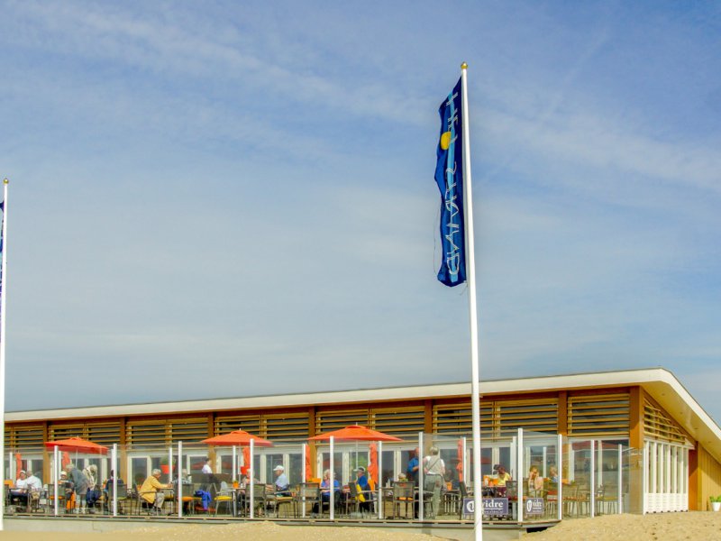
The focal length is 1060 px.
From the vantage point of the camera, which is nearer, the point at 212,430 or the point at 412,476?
the point at 412,476

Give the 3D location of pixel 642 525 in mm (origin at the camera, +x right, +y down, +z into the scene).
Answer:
(4863, 4397, 18281)

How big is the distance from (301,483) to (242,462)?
74.4 inches

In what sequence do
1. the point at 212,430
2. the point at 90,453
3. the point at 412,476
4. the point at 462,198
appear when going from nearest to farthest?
1. the point at 462,198
2. the point at 412,476
3. the point at 90,453
4. the point at 212,430

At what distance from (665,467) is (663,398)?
2461 millimetres

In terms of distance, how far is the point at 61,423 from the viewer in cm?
3472

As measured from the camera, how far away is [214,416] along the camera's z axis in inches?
1234

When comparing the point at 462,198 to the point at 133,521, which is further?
the point at 133,521

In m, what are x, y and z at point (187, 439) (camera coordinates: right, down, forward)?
(-5.23, 5.09, 31.91)

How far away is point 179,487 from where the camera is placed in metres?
22.4

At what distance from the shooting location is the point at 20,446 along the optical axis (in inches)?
1416

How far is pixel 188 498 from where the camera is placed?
22.3m

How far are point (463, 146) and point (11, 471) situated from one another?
51.7ft

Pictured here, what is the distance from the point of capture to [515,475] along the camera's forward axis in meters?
19.4

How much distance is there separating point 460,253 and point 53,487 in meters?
13.2

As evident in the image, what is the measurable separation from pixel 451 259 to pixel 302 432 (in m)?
14.1

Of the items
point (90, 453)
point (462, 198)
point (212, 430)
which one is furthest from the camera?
point (212, 430)

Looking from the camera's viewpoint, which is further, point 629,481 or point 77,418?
point 77,418

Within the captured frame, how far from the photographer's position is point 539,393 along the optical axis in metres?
26.3

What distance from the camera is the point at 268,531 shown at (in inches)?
749

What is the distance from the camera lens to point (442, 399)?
2766 centimetres

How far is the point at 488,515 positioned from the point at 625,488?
463cm

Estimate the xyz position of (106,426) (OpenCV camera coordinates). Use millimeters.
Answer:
(-8066, 4942, 33656)
